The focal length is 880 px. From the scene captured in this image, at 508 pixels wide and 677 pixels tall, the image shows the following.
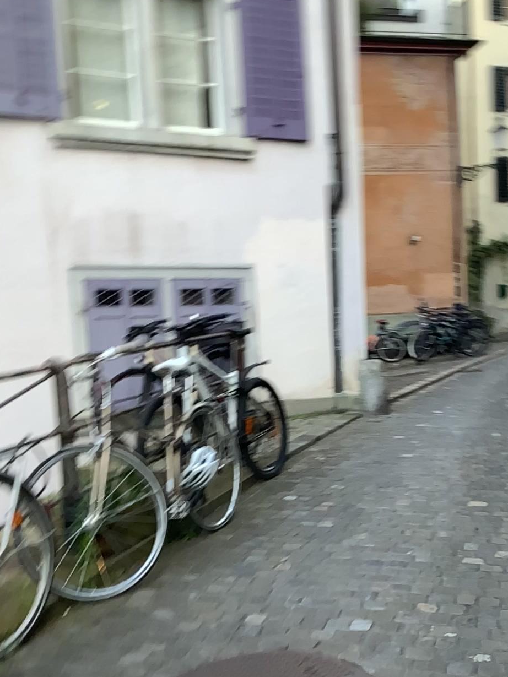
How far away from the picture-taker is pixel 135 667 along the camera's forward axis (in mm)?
3050

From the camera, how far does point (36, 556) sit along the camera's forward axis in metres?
3.43

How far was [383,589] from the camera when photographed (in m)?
3.66

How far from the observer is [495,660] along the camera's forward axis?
2.91 m

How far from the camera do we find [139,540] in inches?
173

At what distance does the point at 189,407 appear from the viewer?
4735 mm

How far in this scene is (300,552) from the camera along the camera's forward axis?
4266mm

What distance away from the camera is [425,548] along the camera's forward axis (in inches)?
163

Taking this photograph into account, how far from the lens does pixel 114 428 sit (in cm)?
456

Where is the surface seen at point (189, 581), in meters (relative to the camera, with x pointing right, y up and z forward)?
(-0.29, -1.10, 3.95)
